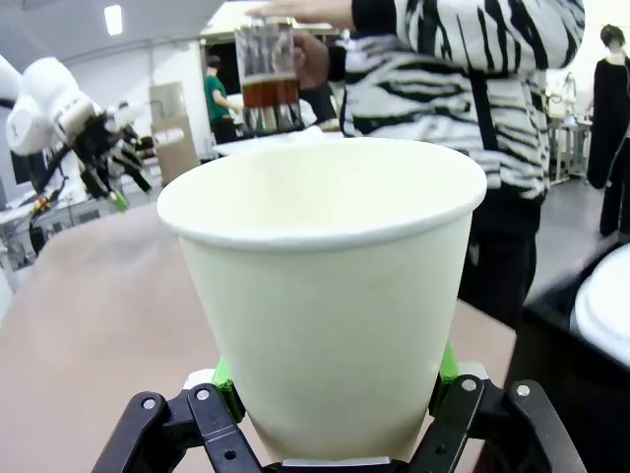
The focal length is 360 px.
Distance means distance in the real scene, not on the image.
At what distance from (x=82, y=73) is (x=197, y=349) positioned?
6.68m

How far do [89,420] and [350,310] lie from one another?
1.041 ft

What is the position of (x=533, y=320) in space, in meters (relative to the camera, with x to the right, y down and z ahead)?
(0.086, 0.030, 0.122)

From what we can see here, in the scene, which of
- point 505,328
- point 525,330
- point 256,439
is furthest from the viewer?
point 505,328

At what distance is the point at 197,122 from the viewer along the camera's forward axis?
6212 millimetres

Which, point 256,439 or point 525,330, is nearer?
point 525,330

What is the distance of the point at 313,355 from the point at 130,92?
6807mm

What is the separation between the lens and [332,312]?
7.2 centimetres

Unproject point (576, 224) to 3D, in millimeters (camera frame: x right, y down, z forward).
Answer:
(2395, -184, 2672)

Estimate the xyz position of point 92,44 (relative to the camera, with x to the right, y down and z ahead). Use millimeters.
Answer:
(-3612, -3221, 4333)

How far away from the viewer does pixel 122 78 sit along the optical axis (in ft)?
17.15

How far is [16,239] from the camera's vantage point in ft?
5.78

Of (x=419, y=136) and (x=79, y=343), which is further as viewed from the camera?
(x=419, y=136)

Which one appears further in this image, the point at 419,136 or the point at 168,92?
the point at 168,92

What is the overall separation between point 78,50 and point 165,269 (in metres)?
6.12

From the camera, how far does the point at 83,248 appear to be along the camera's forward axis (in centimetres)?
68.8

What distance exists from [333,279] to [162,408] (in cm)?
7.4

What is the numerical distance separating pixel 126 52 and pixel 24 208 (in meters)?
4.78

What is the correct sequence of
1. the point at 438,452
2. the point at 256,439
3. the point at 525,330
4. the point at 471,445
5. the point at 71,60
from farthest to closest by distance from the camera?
1. the point at 71,60
2. the point at 256,439
3. the point at 471,445
4. the point at 525,330
5. the point at 438,452

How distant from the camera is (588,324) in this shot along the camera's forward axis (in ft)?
0.37

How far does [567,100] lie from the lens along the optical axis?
12.568ft

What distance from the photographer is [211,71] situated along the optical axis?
4.07 metres

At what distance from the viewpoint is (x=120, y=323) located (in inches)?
15.86
